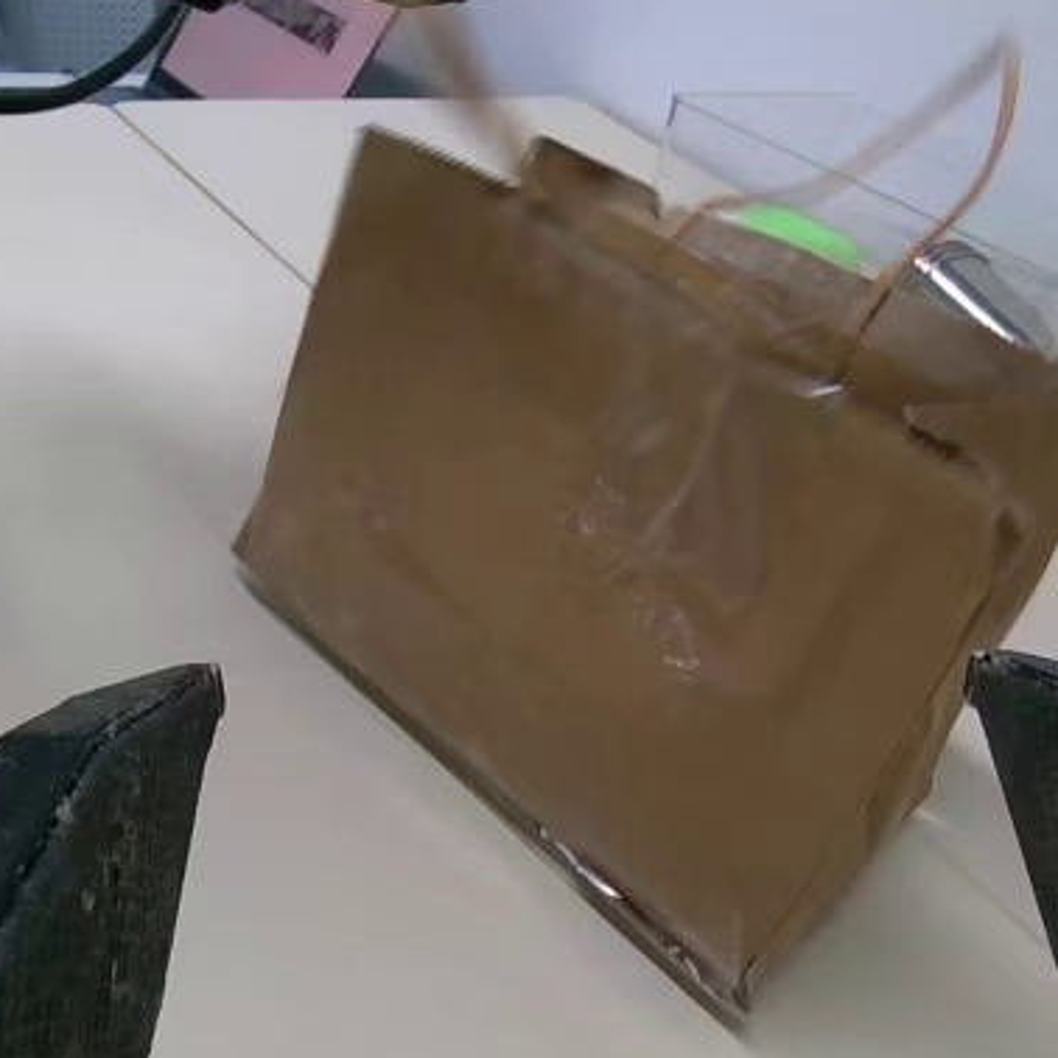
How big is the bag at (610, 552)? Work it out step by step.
Physical size ≈ 15.6 cm
Edges: (493, 802), (760, 235)
Apparent size = √((760 − 493)² + (802 − 235)²) = 627 px
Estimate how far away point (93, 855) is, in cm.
7.3
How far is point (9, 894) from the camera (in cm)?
6.3
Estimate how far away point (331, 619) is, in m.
0.321
